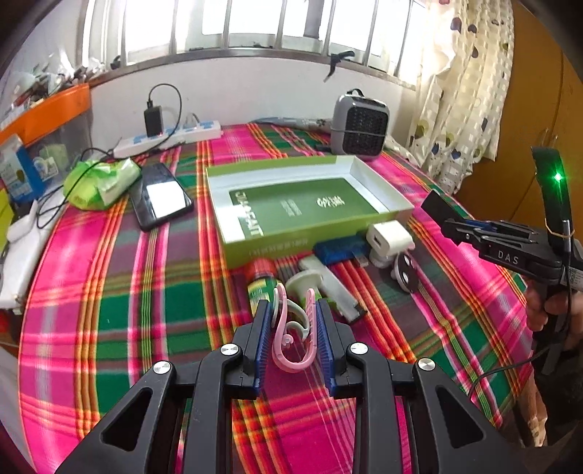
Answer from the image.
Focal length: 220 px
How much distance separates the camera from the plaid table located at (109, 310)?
15.1 centimeters
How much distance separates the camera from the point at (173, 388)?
5.6 centimeters
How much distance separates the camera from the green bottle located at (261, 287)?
15.9 centimeters
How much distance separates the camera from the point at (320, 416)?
12.3 centimeters
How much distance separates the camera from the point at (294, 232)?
19.8 centimeters
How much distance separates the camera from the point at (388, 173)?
40.0 centimeters
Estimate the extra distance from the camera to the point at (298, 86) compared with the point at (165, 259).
30.2 centimeters
